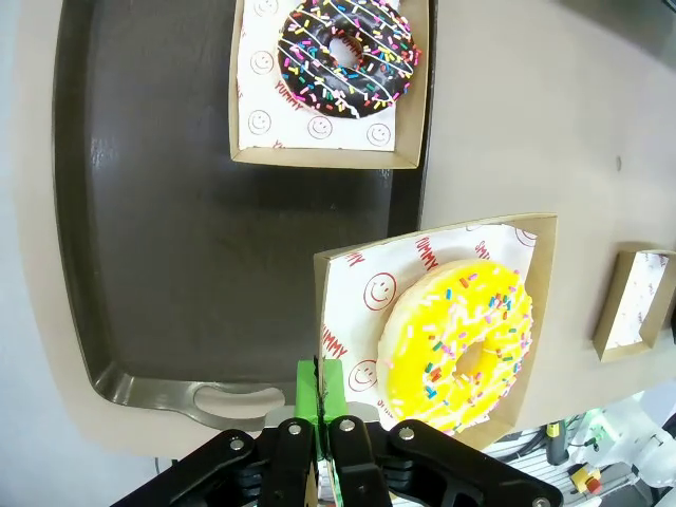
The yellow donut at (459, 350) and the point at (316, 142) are 0.182 m apart.
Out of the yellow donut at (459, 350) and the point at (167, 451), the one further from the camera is the point at (167, 451).
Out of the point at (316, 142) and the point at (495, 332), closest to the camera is the point at (495, 332).
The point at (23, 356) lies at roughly 0.296 m from the camera.
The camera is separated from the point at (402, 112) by 0.265 m.
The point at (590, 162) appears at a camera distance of 0.321 m.
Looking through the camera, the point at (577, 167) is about 0.321 m away.
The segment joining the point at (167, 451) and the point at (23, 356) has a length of 0.190 m.
